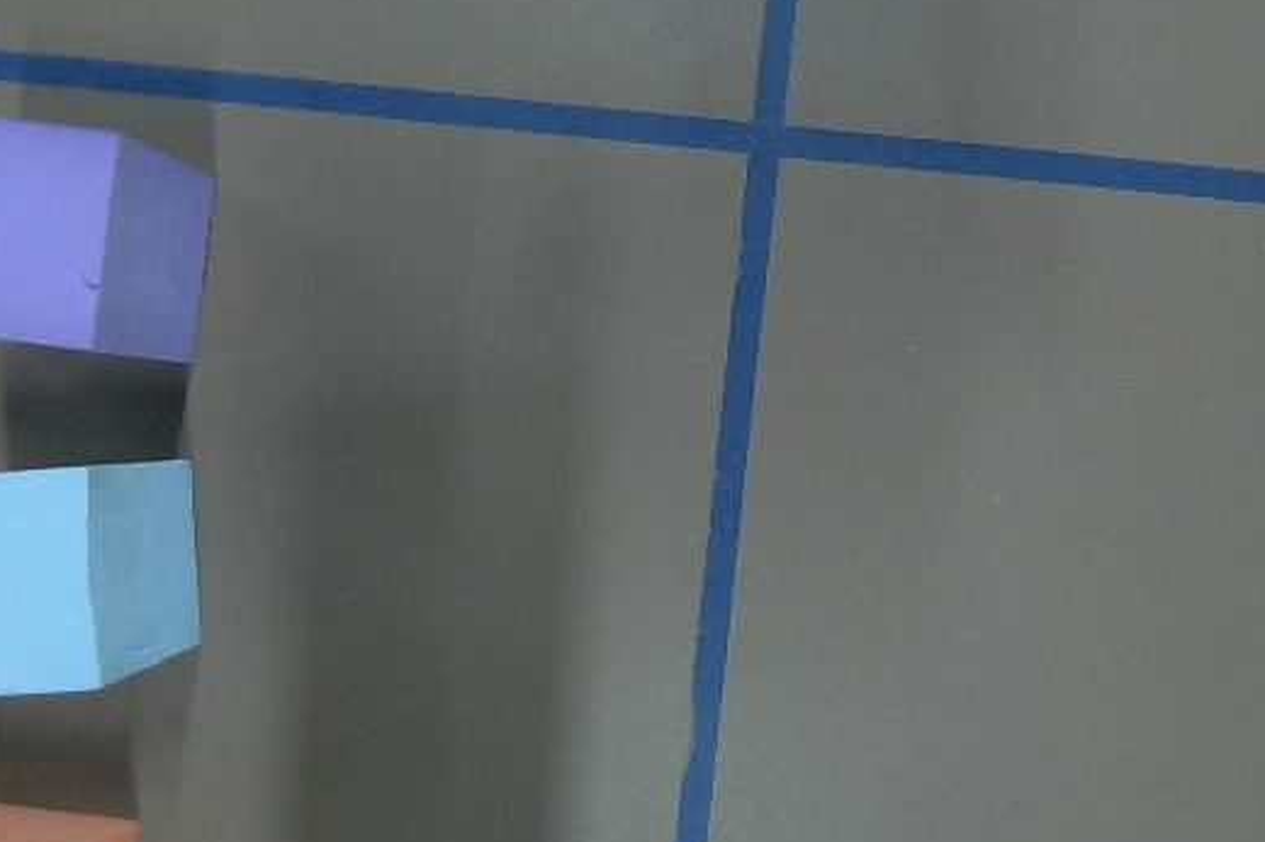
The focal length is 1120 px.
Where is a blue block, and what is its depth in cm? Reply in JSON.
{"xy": [45, 580], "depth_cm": 29.7}
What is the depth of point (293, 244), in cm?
36.6
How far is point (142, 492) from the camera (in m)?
0.33
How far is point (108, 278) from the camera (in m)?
0.31
